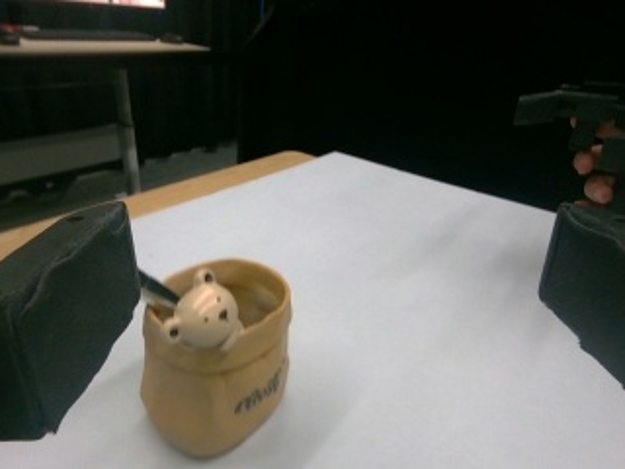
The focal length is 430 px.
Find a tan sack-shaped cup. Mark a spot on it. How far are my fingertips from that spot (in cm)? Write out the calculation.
Where the fingertips would meet: at (346, 242), depth ≈ 11.2 cm
Tan sack-shaped cup: at (211, 378), depth ≈ 20.2 cm
Ahead = object depth - fingertip depth = 20.2 - 11.2 = 9.0 cm
Right of the fingertips ≈ -5.6 cm
Down from the fingertips ≈ 6.6 cm
Distance = √(ahead² + right² + down²) = √(9.0² + (-5.6)² + 6.6²) = 12.5 cm
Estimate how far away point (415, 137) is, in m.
1.163
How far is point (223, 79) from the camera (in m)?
2.620
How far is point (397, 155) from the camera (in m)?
1.217
